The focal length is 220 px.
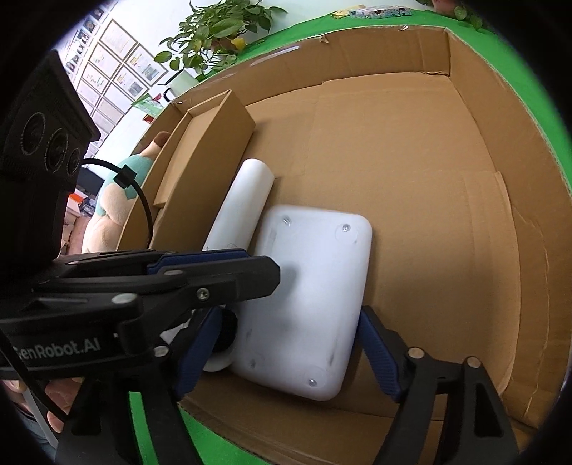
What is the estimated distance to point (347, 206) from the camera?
13.4 cm

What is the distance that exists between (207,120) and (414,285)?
22.1 cm

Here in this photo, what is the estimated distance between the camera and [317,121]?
17.8 centimetres

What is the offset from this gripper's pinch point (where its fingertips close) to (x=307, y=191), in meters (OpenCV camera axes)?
(0.012, -0.075, 0.023)

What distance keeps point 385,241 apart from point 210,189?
0.135 meters

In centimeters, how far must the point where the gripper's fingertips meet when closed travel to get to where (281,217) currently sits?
5.4

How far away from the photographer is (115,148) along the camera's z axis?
143.1cm

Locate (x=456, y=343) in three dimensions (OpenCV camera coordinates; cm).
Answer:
(8.4, 4.8, 7.8)

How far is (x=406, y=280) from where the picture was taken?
0.103m

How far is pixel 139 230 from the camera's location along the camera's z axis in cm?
16.8

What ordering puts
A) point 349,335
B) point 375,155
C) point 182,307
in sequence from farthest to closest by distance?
point 375,155
point 349,335
point 182,307

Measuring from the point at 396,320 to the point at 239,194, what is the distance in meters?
0.121

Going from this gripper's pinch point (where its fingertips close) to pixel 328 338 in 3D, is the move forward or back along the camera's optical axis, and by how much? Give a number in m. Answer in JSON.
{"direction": "back", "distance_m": 0.034}

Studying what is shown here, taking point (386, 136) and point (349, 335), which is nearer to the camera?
point (349, 335)

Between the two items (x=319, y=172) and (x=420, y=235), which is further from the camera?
(x=319, y=172)

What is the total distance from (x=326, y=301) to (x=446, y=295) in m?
0.064

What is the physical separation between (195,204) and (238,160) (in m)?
0.069

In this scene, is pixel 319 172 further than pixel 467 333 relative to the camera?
Yes

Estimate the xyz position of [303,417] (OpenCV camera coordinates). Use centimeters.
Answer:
(0.7, 7.7, 7.8)

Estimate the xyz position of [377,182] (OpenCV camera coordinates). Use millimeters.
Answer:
(58, -42, 130)

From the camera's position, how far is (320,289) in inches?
4.10

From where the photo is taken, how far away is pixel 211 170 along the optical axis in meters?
0.164

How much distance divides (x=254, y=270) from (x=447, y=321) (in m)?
0.098

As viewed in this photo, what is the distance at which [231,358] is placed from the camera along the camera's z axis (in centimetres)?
10.8

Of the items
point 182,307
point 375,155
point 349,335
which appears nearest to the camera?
point 182,307

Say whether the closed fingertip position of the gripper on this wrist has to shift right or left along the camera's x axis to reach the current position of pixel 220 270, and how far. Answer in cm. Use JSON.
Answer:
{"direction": "left", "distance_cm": 2.7}

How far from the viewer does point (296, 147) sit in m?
0.176
